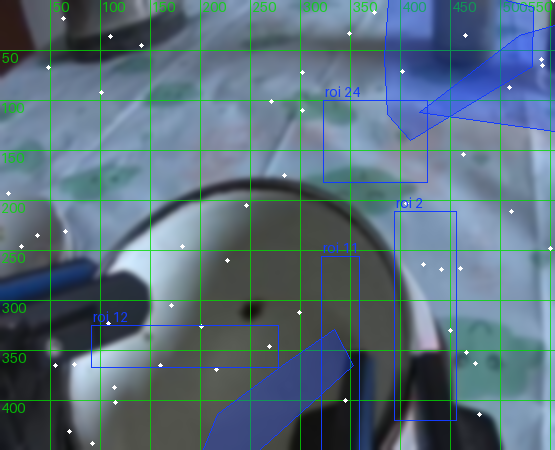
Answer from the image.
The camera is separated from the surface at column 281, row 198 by sixteen centimetres.
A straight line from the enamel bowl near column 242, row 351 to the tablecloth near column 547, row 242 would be seventeen centimetres long.
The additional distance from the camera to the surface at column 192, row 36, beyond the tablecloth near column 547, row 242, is thirty-five centimetres.
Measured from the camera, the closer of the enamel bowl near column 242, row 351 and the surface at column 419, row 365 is the surface at column 419, row 365.
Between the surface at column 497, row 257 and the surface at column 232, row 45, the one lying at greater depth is the surface at column 232, row 45.
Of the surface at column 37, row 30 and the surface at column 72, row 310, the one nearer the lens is the surface at column 72, row 310.
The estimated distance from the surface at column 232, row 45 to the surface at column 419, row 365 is forty-nine centimetres.
